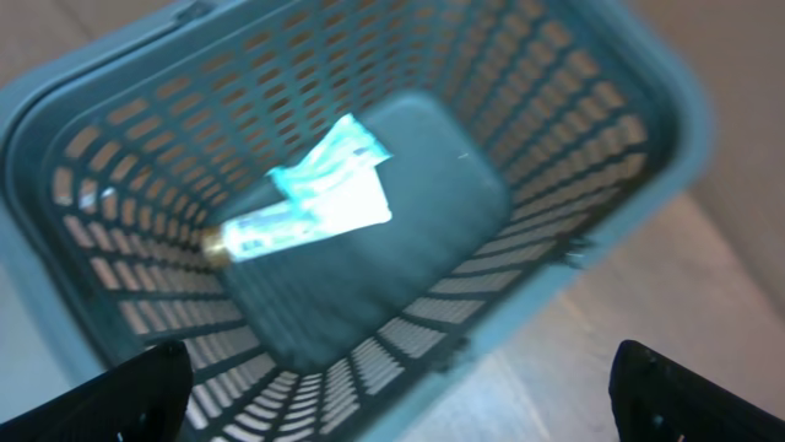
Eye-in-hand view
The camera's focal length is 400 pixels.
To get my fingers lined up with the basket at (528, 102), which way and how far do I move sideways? 0.138 metres to the right
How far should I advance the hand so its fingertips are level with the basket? 0.352 metres
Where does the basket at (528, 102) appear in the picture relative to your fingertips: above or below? above
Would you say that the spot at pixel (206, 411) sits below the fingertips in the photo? yes
